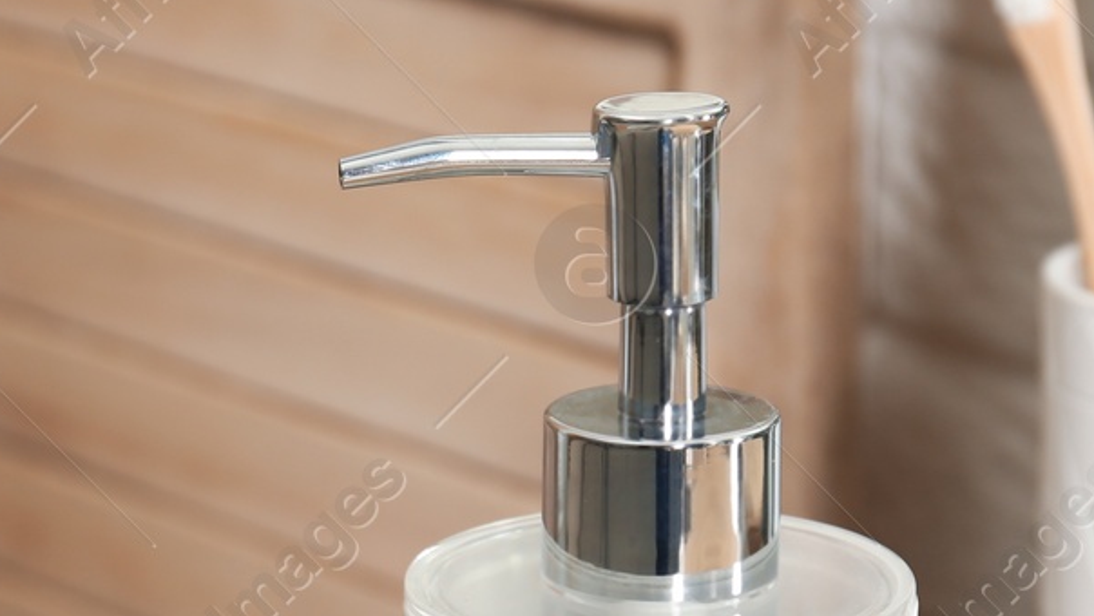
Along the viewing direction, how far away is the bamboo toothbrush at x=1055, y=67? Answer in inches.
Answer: 26.4 inches
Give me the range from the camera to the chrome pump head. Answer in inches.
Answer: 22.0 inches
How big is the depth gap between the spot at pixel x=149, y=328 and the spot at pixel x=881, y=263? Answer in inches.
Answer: 6.2 inches
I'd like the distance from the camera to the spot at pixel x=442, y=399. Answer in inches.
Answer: 34.2 inches
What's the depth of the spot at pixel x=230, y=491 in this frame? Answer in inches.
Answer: 37.4 inches
